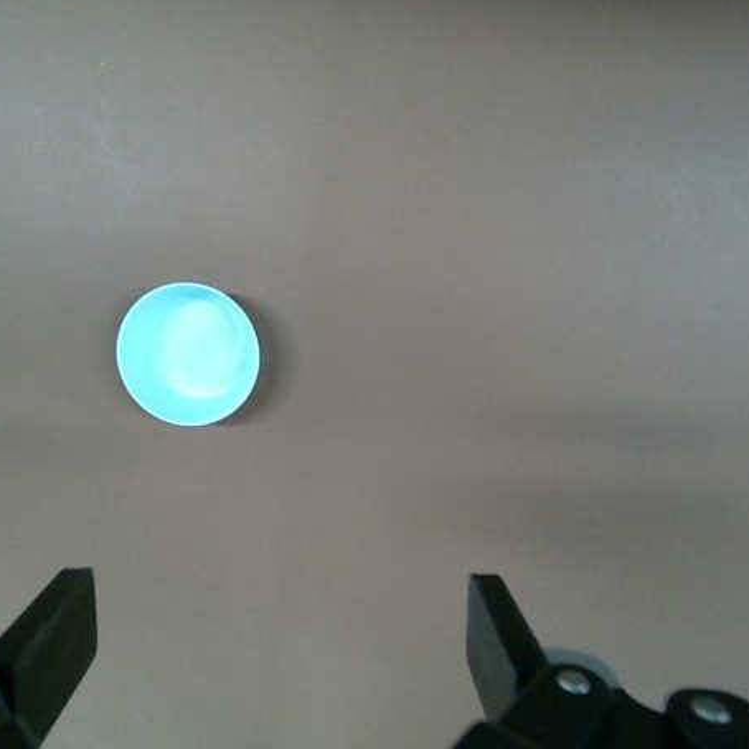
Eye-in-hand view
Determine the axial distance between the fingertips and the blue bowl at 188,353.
40.5 centimetres in the pointing direction.
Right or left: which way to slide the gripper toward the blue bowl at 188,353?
The blue bowl at 188,353? left.
